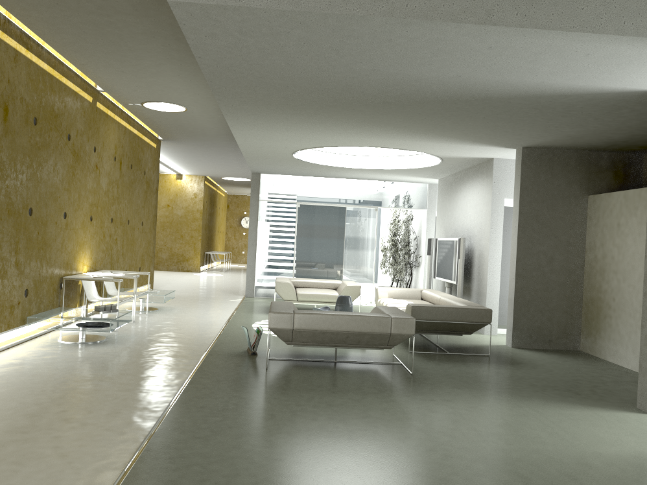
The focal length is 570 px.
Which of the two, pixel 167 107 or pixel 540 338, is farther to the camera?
pixel 167 107

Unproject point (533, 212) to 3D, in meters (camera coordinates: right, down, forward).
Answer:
(2.83, -0.40, 7.75)

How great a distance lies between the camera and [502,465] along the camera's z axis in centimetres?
348

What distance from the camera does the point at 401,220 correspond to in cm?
1547

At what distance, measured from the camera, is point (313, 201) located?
41.2 ft

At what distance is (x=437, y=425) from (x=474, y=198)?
6.02 m

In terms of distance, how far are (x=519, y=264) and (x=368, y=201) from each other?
5.32m

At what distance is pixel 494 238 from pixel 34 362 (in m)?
6.43

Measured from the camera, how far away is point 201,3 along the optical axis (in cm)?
349

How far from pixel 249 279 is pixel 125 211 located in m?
3.34

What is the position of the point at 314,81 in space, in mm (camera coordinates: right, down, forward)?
(-83, -1421, 5070)

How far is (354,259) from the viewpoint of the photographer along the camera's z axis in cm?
1260

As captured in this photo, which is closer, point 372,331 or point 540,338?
point 372,331

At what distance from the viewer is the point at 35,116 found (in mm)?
6338

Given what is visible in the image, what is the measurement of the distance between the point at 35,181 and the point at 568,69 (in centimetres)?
551

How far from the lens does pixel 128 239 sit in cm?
1039

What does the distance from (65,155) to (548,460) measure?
6.40m

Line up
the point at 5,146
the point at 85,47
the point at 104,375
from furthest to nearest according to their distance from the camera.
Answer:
the point at 85,47 → the point at 5,146 → the point at 104,375

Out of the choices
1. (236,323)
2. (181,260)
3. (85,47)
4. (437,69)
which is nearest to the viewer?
(437,69)

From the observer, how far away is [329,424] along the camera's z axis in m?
4.09

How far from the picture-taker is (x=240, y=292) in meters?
13.3

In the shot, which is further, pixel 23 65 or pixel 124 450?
pixel 23 65

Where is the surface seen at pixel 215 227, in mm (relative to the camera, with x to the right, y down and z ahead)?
(-4386, -620, 23333)
